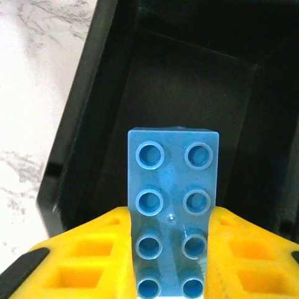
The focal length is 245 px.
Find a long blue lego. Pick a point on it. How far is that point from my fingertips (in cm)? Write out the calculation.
Where the fingertips would meet: at (169, 224), depth: about 9.5 cm
Long blue lego: at (172, 187), depth: about 8.4 cm
Ahead = object depth - fingertip depth = 8.4 - 9.5 = -1.1 cm
Right of the fingertips: about 0.1 cm
Down from the fingertips: about -1.6 cm
Distance = sqrt(ahead^2 + right^2 + down^2) = sqrt((-1.1)^2 + 0.1^2 + (-1.6)^2) = 1.9 cm
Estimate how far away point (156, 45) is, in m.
0.193
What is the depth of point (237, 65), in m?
0.198
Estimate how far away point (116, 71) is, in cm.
14.9
